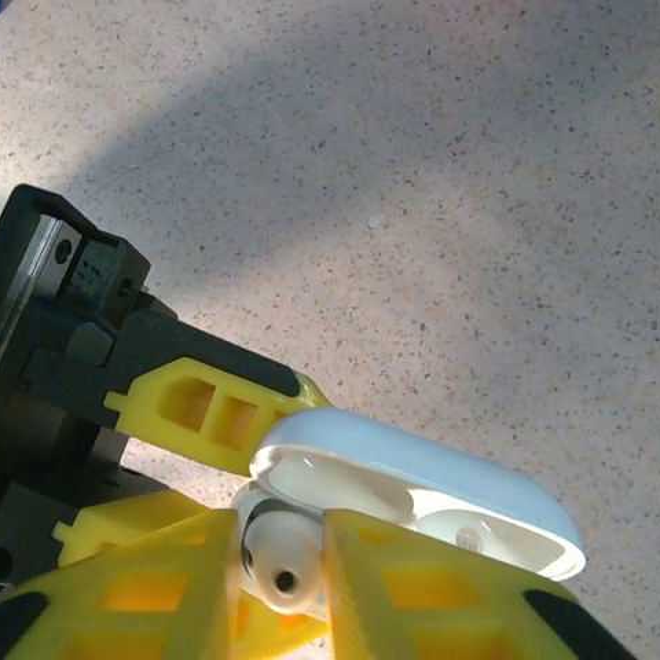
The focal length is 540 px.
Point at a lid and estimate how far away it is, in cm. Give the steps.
Location: (323, 459)
Edges: (262, 442), (575, 529)
Apparent span = sqrt((575 - 262)^2 + (529 - 442)^2) = 325 px
Actual span: about 5.4 cm
Distance from the camera = focal length * actual span / apparent span = 540 * 5.4 / 325 = 9.0 cm
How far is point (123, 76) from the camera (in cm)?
39.9
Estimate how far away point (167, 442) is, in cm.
10.9
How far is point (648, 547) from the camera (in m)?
0.287
